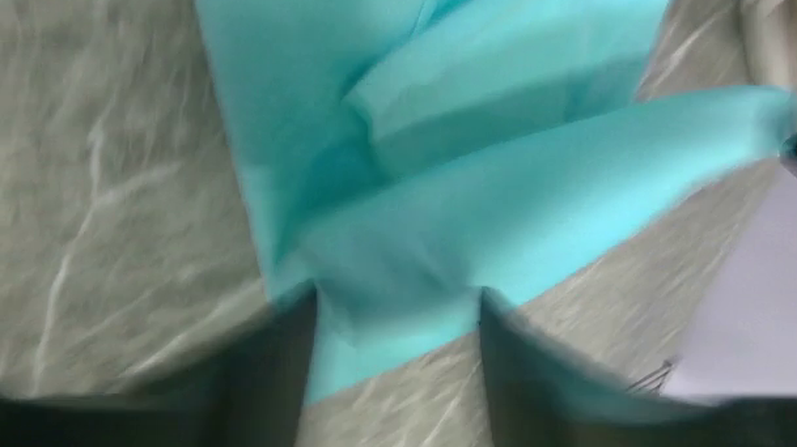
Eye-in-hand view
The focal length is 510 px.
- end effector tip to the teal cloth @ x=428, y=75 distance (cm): 9
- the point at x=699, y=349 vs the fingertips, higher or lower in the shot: lower
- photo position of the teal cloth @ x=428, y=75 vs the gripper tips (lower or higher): higher
